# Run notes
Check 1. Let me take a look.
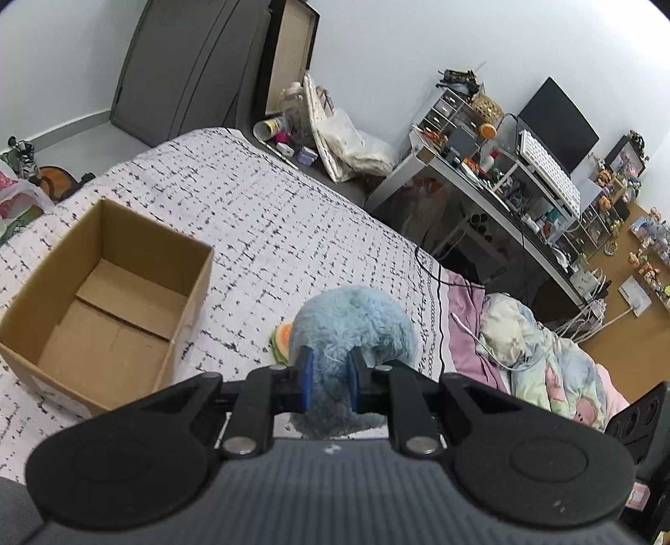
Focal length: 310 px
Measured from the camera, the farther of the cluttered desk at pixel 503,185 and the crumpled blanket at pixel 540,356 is the cluttered desk.
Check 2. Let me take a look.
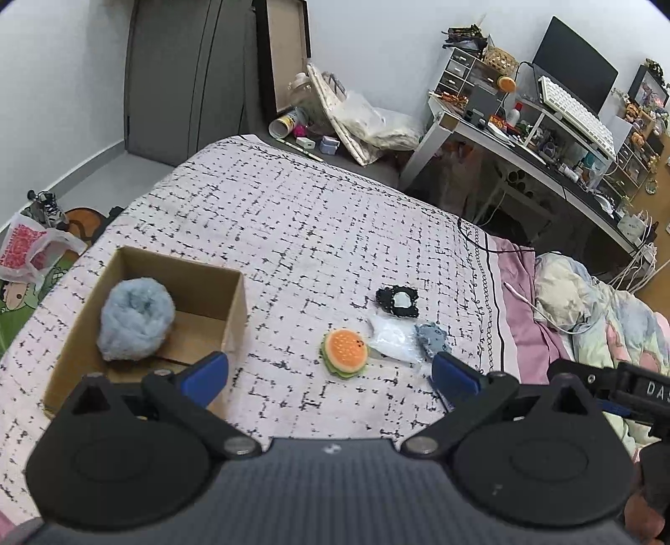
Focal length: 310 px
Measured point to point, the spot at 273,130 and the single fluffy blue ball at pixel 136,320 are 29.2 in apart.
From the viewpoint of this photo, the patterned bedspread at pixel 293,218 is 21.4 in away.
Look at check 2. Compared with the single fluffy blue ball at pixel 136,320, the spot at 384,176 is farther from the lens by 22.4 in.
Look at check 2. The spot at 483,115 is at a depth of 23.4 in.
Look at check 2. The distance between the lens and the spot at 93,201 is 40.8 in.
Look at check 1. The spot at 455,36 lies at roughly 31.1 in from the camera.
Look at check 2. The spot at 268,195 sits 22.3 in from the camera.
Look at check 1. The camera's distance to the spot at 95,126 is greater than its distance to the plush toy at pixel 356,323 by 37.3 in.
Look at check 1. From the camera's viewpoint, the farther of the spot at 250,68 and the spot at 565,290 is the spot at 565,290.
